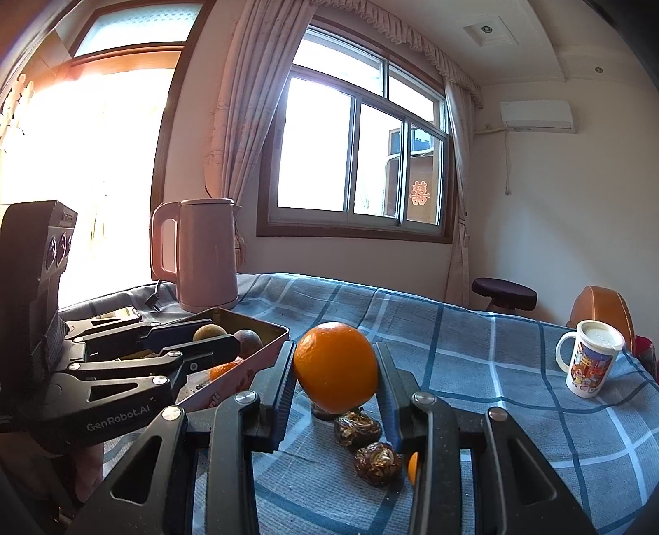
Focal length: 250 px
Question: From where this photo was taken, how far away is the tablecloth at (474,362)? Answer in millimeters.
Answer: 338 millimeters

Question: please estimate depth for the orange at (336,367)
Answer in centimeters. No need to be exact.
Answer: 9 centimeters

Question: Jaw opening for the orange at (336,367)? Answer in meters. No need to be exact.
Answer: 0.03 meters

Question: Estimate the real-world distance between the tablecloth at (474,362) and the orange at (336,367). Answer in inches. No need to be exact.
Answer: 13 inches

